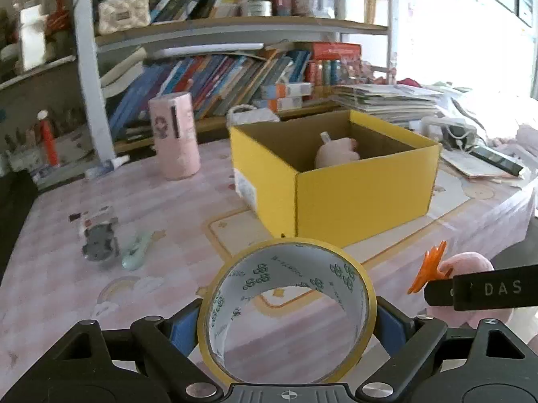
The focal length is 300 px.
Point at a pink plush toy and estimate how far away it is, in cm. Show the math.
Position in the image: (336, 151)
Opposite edges: (317, 151), (356, 144)
Span in the image = sqrt((356 - 317)**2 + (151 - 144)**2) = 40 px
True span ~ 6.7 cm
Distance = focal length * true span / span in the image = 300 * 6.7 / 40 = 50.2 cm
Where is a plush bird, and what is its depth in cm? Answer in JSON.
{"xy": [471, 264], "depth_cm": 18.9}
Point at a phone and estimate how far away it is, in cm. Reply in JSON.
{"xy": [495, 159], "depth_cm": 62.8}
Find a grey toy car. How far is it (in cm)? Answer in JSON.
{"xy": [98, 240], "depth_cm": 33.3}
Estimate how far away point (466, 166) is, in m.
0.60
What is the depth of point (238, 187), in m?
0.49
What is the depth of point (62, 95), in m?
0.66
